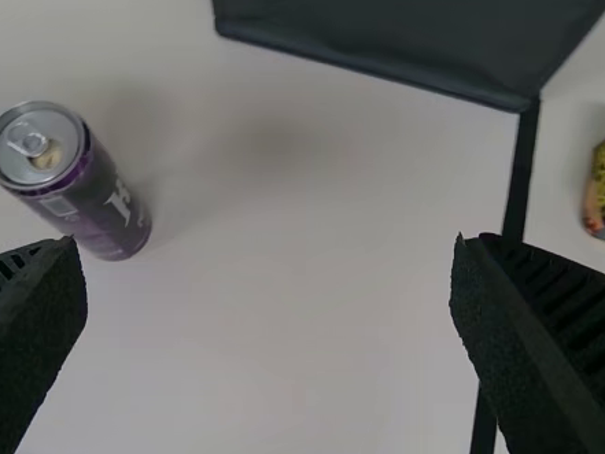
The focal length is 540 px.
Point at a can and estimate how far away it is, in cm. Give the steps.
Pixel: (45, 155)
Endpoints: (44, 217), (99, 145)
Span in the image = sqrt((99 - 44)^2 + (217 - 145)^2) = 91 px
Actual span: about 5.4 cm
Depth = focal length * actual span / span in the image = 540 * 5.4 / 91 = 32.0 cm
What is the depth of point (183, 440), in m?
0.38
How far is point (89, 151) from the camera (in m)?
0.30
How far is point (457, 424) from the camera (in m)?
0.40
